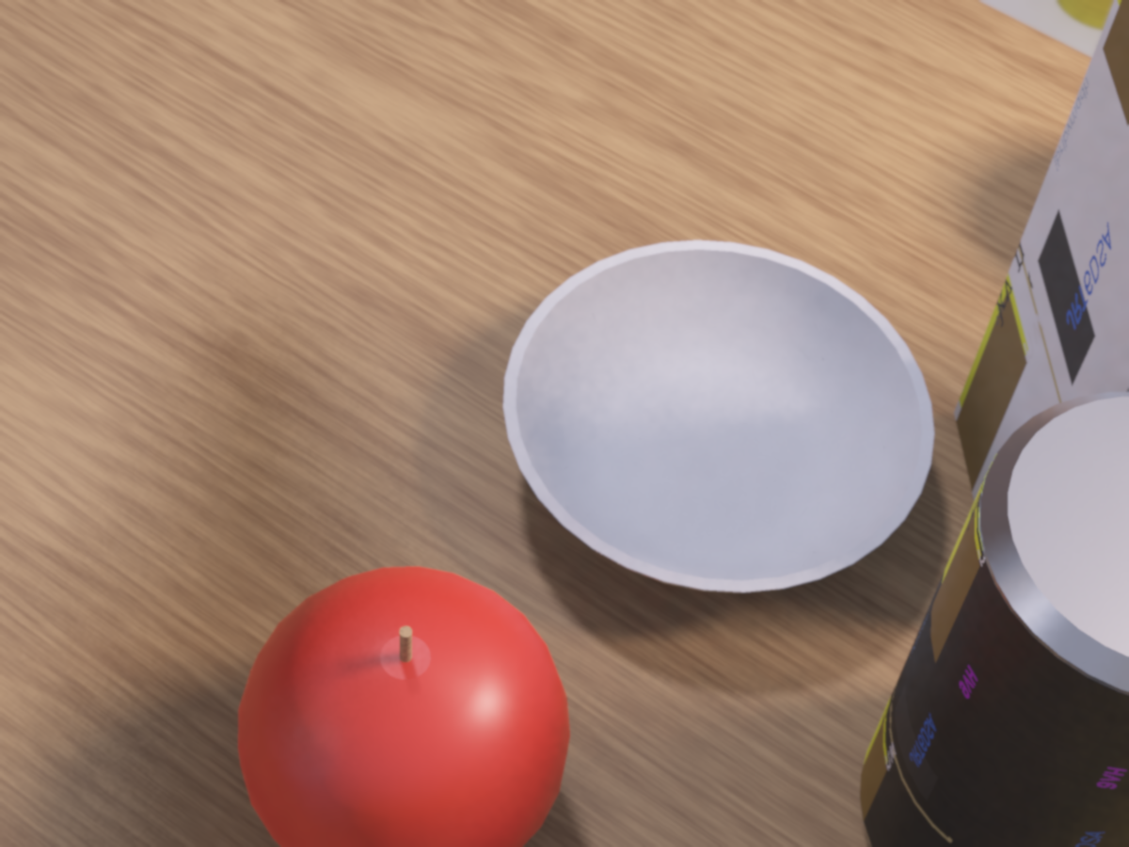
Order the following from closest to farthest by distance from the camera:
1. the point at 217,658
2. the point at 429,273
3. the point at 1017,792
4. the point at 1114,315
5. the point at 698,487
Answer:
the point at 1017,792, the point at 1114,315, the point at 217,658, the point at 698,487, the point at 429,273

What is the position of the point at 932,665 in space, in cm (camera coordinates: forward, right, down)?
(38.7, 7.1, 4.7)

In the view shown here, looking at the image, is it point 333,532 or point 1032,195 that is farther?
point 1032,195

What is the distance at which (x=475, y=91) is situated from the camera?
575mm

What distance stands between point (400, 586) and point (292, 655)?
0.085 feet

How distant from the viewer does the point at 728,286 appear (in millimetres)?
517

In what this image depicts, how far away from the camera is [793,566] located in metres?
0.47

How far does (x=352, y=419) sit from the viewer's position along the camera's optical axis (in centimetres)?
50.5

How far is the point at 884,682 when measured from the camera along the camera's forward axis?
47.1 centimetres

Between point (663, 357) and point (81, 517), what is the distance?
152 millimetres

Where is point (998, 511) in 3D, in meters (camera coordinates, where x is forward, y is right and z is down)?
(0.355, 0.077, 0.016)

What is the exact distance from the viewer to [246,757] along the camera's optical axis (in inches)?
15.95

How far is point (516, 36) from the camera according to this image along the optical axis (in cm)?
58.9

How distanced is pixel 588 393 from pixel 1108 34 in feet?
0.53

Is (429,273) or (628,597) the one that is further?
(429,273)

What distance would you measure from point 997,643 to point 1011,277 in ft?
0.45

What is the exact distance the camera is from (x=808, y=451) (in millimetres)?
504

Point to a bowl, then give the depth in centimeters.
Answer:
[718, 416], 50.8 centimeters
